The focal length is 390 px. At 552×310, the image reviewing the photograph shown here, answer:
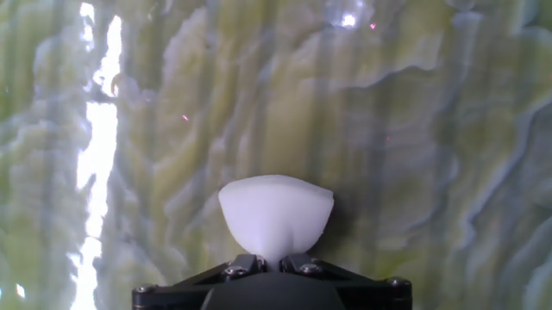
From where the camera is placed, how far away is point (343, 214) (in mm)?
256

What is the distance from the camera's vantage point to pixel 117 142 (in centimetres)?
28.4

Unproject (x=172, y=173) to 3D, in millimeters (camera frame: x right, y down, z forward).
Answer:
(-76, 16, 277)

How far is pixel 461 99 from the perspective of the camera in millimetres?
241

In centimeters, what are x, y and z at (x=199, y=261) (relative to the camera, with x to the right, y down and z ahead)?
(-5.6, 7.8, 27.5)

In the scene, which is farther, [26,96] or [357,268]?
[26,96]

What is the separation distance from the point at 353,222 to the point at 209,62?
14.6cm

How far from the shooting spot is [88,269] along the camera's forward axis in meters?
0.291

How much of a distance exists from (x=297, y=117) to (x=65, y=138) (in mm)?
174

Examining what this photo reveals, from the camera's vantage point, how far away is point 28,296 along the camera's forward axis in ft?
0.989

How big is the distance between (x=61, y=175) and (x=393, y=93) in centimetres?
24.6

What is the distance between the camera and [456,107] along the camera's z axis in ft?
0.792

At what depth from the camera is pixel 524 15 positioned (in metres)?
0.233

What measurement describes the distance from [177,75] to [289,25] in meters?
0.085

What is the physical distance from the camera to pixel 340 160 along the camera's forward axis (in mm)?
255

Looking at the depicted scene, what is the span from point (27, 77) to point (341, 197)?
0.821 feet

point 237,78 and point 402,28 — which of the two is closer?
point 402,28

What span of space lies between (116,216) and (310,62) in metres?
0.178

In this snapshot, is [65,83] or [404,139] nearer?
[404,139]

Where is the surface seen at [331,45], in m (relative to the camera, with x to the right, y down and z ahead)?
(0.035, -0.069, 0.254)

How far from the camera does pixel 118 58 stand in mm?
282
